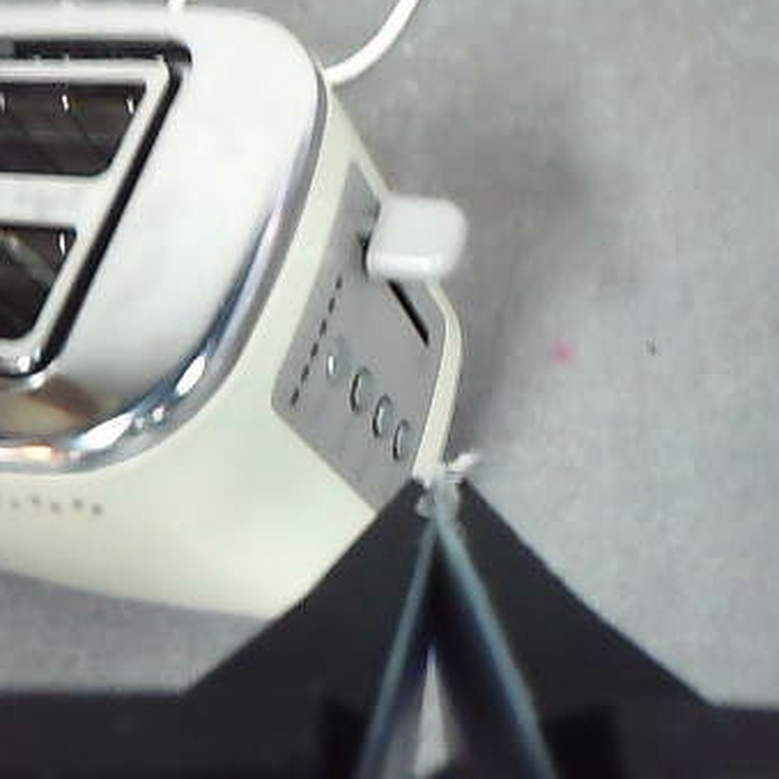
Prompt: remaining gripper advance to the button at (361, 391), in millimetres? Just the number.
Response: 176

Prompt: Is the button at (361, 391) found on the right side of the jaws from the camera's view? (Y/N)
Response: N

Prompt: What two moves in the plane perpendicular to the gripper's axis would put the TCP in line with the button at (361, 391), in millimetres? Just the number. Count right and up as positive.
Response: -29, -72

